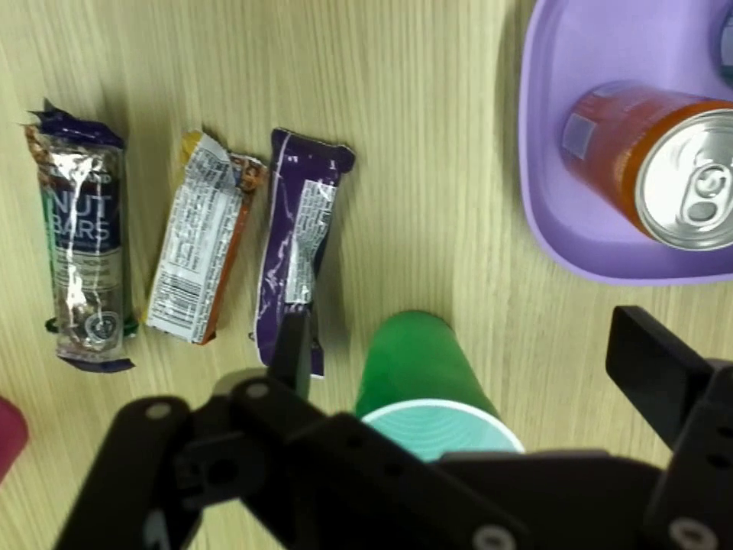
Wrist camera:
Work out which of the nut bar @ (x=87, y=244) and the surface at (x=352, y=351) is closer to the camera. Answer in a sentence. Between the nut bar @ (x=87, y=244) and the surface at (x=352, y=351), the one closer to the camera is the nut bar @ (x=87, y=244).
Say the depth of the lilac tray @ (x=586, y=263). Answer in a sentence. The estimated depth of the lilac tray @ (x=586, y=263) from the camera is 321 millimeters.
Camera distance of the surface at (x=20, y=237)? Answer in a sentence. In camera coordinates, the surface at (x=20, y=237) has a depth of 341 millimeters.
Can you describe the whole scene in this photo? A black gripper reaches over a light wood-grain surface with three wrapped snack bars on the left and a green cup lying near the middle. At the upper right, a purple tray holds an orange can and part of another object. A bit of something dark pink or red shows at the left edge.
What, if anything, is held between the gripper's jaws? The gripper's jaws are open and don't appear to be holding anything.
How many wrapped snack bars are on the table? There are three wrapped snack bars.
